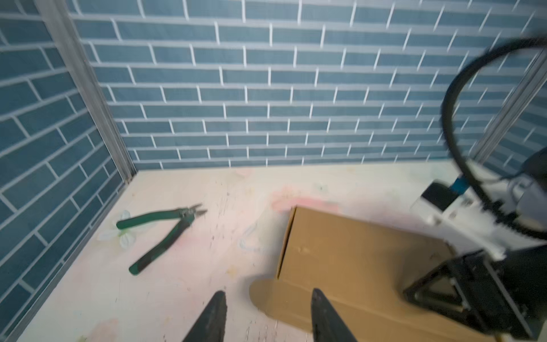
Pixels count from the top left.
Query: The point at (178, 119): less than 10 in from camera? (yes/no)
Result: No.
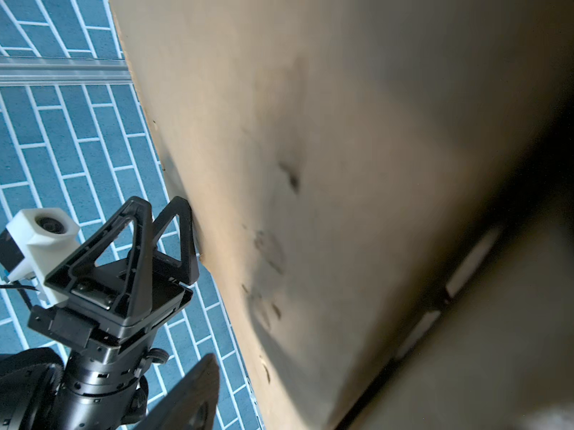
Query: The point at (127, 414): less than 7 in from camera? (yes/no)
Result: No.
